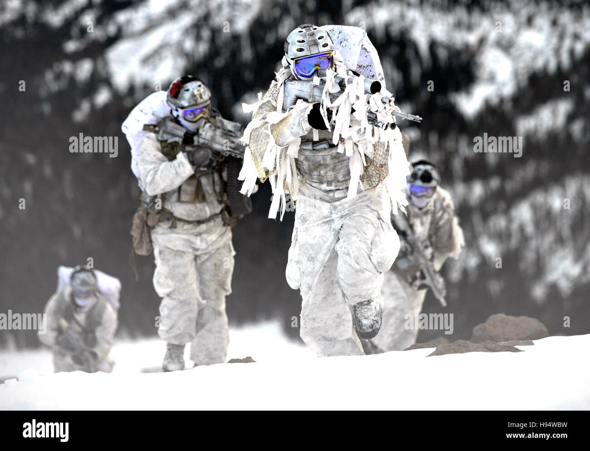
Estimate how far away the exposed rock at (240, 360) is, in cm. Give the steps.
Opposite edges: (227, 362), (255, 360)
Physical size: about 16.1 cm
Apparent size = sqrt((255 - 227)^2 + (362 - 360)^2) = 28 px
Focal length: about 2060 px
Depth = focal length * physical size / apparent size = 2060 * 16.1 / 28 = 1184.5 cm
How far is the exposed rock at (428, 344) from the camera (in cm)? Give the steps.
Opposite edges: (406, 350), (447, 339)
Physical size: about 22.8 cm
Apparent size = sqrt((447 - 406)^2 + (350 - 339)^2) = 42 px
Depth = focal length * physical size / apparent size = 2060 * 22.8 / 42 = 1118.3 cm
